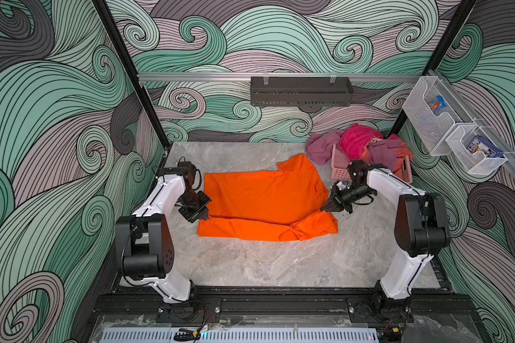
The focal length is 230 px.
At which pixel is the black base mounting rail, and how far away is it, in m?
(326, 305), 0.772 m
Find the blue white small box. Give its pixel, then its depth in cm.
(478, 143), 67.9 cm
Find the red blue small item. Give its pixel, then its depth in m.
(439, 102), 0.842 m
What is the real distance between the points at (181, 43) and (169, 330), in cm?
97.5
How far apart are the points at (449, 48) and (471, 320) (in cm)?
92.7
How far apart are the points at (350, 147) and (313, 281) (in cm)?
61.4
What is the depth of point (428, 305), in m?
0.76
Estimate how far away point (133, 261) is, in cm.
45.9
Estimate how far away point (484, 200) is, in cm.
72.7
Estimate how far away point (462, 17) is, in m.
0.79
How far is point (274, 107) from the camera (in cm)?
111.8
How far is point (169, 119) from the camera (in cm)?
116.3
